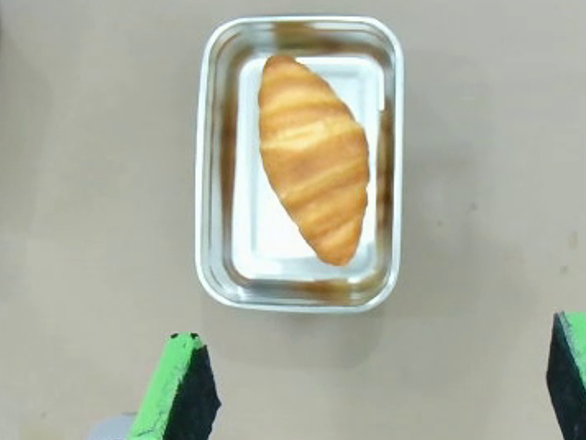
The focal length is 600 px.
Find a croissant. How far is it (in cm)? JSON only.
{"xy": [312, 142], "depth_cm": 36.6}
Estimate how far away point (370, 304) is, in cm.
37.8
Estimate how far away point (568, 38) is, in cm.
41.7
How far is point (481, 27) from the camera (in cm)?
41.7
